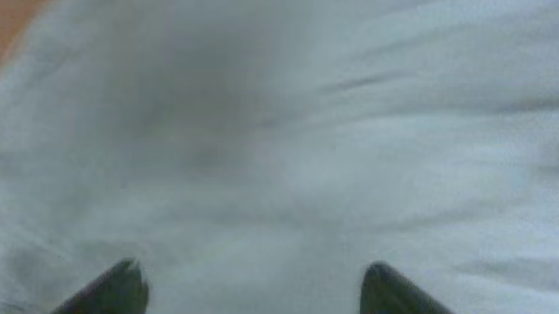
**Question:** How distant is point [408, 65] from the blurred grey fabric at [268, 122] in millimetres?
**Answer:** 75

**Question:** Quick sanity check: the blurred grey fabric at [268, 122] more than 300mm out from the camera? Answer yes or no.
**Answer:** No

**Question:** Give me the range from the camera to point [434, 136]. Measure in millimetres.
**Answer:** 198

